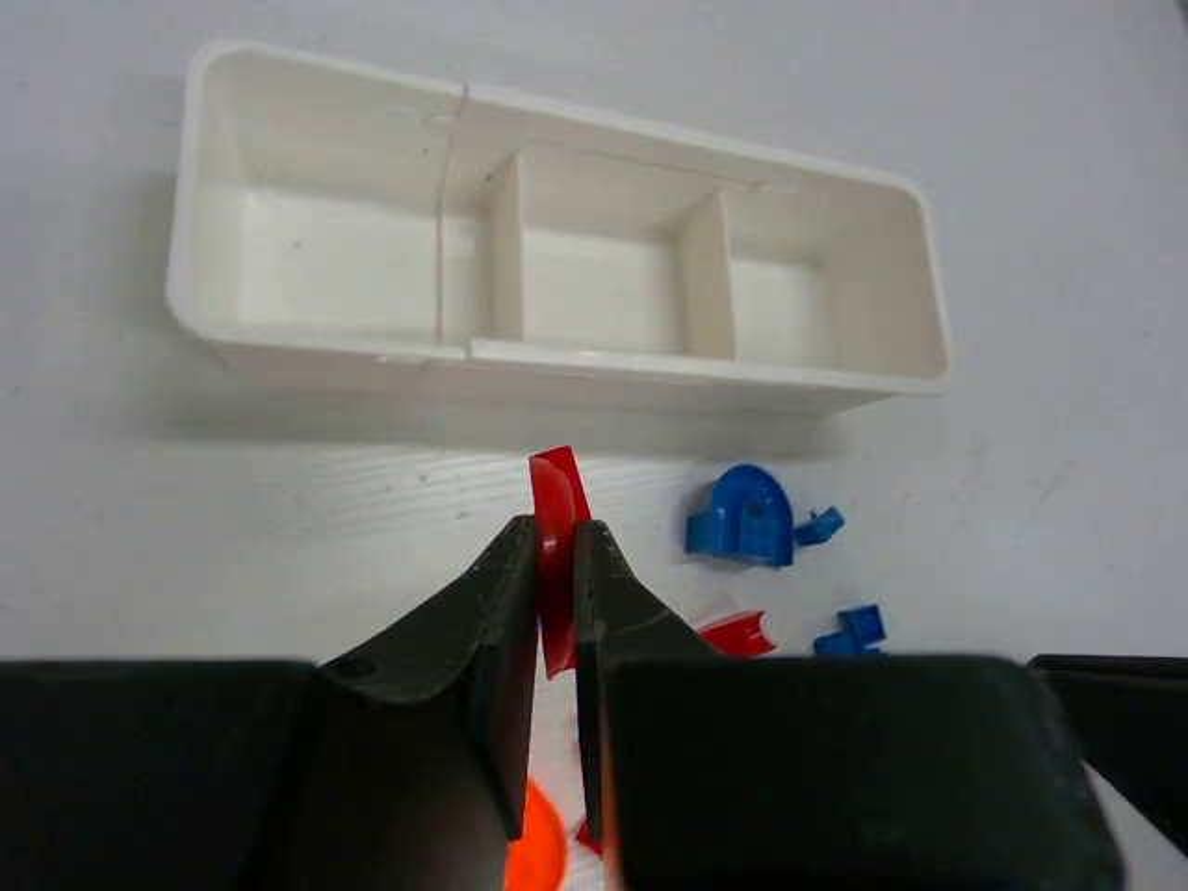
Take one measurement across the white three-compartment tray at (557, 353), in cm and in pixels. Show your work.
True span ~ 28.0 cm
Opposite edges: (175, 207), (939, 284)
Span in the image = sqrt((939 - 175)**2 + (284 - 207)**2) = 768 px
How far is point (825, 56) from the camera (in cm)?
40.1
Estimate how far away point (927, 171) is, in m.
0.41
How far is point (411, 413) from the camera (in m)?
0.27
